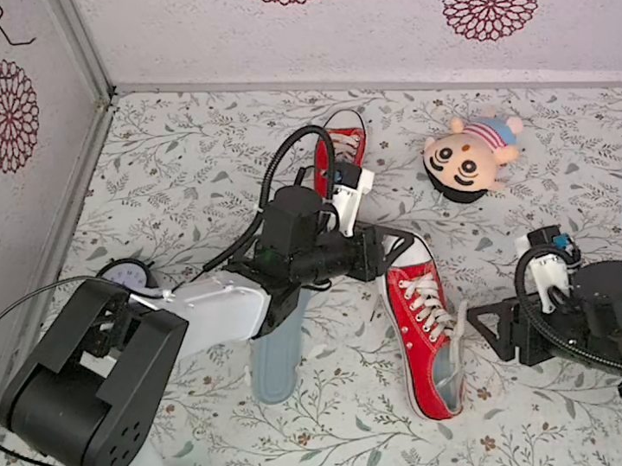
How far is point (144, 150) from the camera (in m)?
1.146
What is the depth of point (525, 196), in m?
1.083
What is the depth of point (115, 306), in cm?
52.2
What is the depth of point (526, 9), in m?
1.165
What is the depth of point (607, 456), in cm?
82.1
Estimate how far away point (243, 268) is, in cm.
72.1
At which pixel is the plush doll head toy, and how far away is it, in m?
(462, 164), 1.017 m
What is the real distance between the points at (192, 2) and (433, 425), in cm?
79.2
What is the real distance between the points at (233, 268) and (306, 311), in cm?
27.1
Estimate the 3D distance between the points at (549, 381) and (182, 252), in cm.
58.2
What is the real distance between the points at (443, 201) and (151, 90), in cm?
61.5
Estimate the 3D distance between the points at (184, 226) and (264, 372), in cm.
29.0
